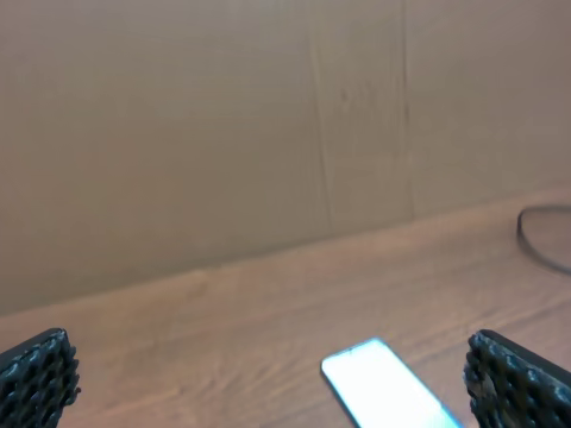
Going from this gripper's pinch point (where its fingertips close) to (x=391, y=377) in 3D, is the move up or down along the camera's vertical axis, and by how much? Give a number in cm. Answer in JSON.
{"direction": "down", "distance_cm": 12.6}

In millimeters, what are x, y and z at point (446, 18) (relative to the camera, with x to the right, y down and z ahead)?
(236, -288, 581)

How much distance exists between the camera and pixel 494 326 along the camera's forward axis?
0.435 meters

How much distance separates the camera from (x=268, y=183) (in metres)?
0.635

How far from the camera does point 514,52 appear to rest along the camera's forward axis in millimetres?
619

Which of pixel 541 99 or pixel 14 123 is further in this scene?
pixel 541 99

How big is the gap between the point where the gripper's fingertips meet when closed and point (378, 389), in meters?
0.323

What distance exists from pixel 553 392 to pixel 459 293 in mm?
458

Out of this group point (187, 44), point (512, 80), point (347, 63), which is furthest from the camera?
point (512, 80)

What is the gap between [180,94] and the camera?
565 millimetres

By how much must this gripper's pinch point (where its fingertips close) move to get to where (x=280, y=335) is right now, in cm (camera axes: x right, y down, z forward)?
(0.0, 11.6, 38.1)

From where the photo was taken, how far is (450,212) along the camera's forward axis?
2.266 ft

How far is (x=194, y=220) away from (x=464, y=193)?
47.1cm

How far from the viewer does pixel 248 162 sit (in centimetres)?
61.7

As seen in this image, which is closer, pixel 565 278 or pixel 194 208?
pixel 565 278

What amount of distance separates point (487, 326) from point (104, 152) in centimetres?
57.0

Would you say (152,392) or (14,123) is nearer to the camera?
(152,392)

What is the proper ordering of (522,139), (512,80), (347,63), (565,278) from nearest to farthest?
(565,278)
(347,63)
(512,80)
(522,139)

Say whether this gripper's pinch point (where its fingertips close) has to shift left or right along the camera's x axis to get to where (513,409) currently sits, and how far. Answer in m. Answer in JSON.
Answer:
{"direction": "right", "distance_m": 0.056}

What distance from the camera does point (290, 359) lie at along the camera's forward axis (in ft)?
1.431

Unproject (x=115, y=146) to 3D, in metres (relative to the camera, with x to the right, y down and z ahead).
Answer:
(-0.264, -0.104, 0.584)

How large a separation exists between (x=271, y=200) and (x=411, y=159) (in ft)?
0.789

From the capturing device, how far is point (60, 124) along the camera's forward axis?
0.562 metres

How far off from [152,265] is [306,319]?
317mm

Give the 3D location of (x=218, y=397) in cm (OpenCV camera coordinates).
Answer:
(-7.1, 19.4, 40.2)

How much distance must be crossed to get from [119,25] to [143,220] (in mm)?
297

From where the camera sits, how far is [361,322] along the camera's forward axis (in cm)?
47.4
